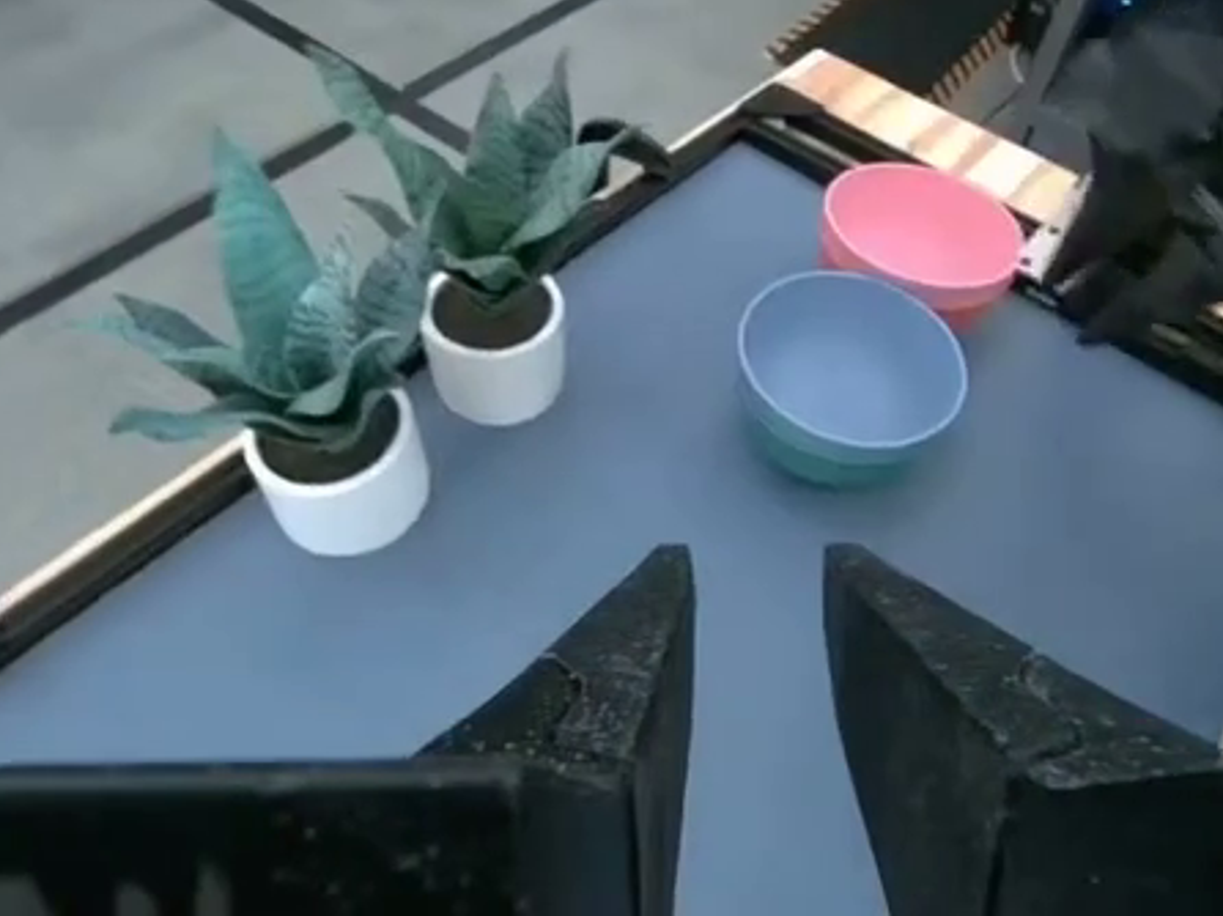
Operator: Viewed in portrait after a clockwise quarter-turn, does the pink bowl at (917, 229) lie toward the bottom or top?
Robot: bottom
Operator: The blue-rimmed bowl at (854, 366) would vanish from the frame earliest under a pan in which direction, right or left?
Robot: left
